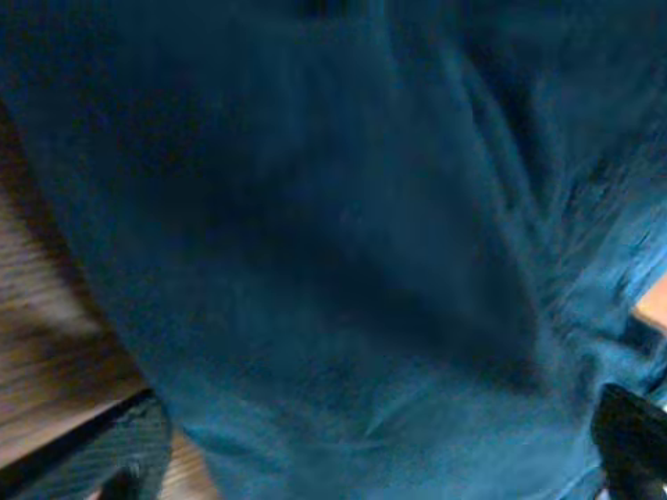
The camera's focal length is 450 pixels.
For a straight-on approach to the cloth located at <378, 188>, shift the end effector 0.1 centimetres to the left and 4.1 centimetres up.
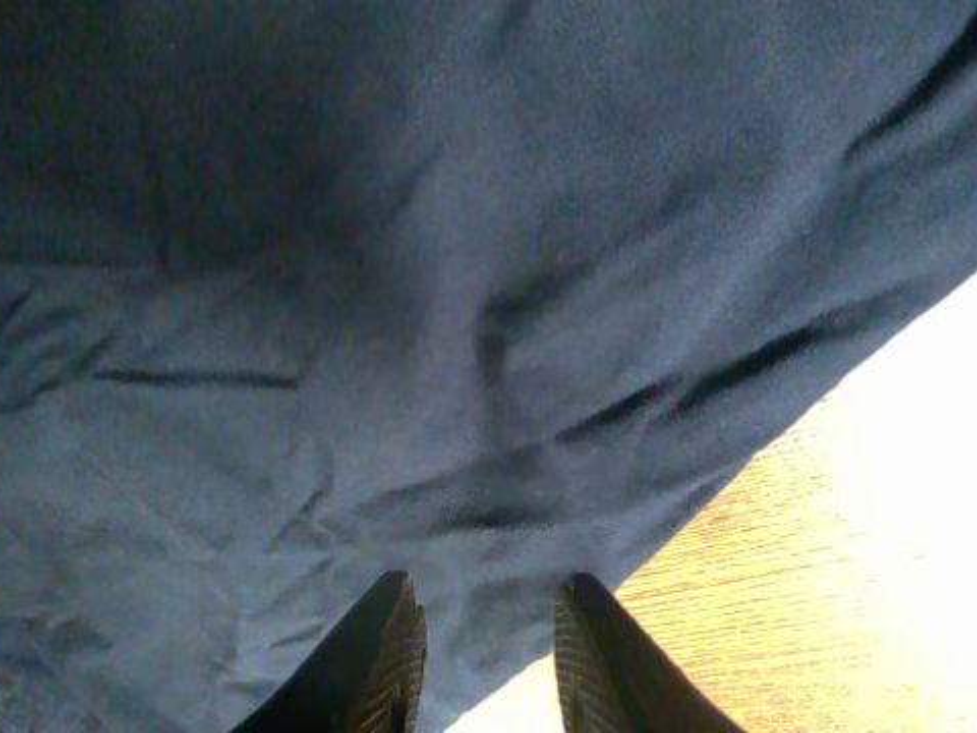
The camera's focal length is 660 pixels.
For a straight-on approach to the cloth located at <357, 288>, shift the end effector 2.8 centimetres to the left and 2.6 centimetres up.
